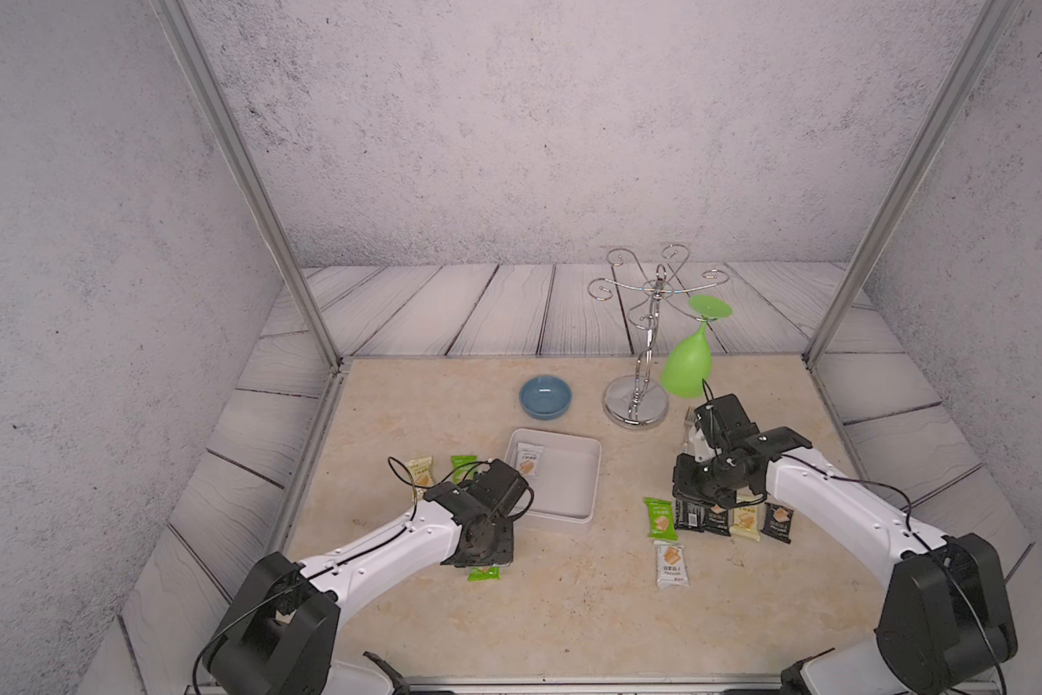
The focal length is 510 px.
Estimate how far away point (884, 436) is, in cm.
102.6
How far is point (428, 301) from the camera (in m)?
1.152
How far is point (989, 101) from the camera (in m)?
0.770
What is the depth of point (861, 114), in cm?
86.1
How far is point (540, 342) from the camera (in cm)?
124.6
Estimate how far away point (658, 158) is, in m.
0.918
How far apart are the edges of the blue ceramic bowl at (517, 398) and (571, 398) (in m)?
0.119
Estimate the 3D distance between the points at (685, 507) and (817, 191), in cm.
65.1
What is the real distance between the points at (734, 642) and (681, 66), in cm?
92.8
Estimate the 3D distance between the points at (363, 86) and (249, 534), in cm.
80.6
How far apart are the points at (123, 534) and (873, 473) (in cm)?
130.5
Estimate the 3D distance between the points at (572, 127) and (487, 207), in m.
0.218
